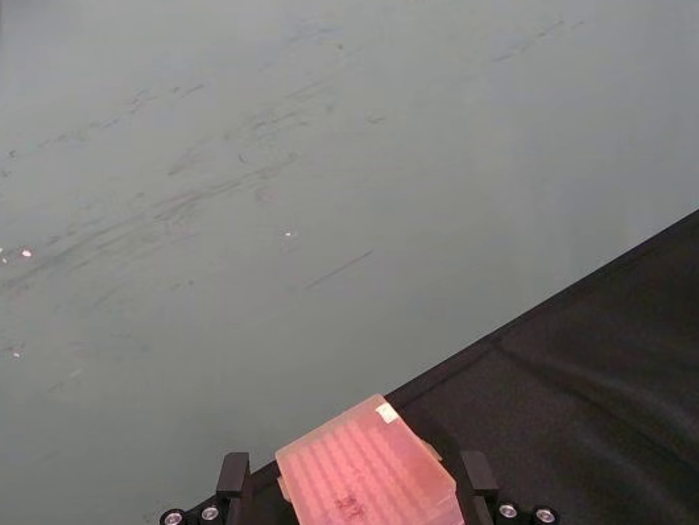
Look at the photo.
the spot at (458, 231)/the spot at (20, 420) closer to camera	the spot at (20, 420)
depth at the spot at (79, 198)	625 millimetres
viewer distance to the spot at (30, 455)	663 millimetres
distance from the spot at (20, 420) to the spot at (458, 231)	682 millimetres
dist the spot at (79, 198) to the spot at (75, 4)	223 millimetres
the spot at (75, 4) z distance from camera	583 millimetres
